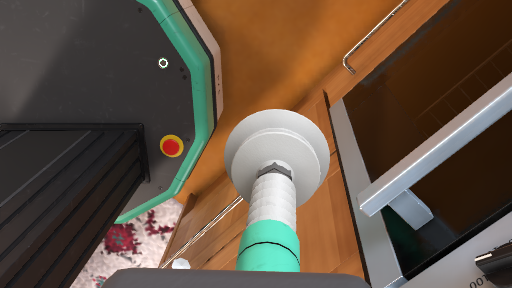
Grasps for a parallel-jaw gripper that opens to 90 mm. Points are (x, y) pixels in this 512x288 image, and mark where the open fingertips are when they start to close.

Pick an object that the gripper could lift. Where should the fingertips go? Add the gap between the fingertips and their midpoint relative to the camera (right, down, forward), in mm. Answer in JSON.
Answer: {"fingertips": [[170, 157], [171, 135]], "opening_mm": 49, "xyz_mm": [-169, 5, 889]}

